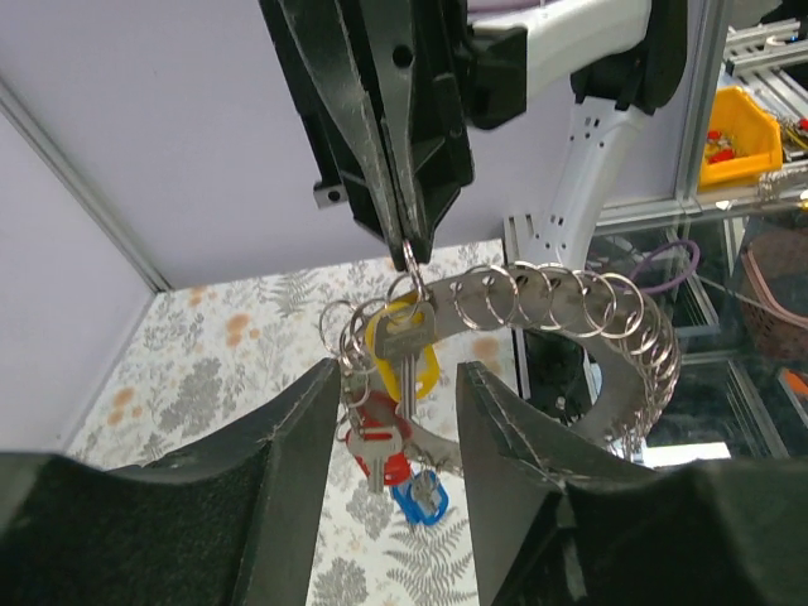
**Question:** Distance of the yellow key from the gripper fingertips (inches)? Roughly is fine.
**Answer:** 1 in

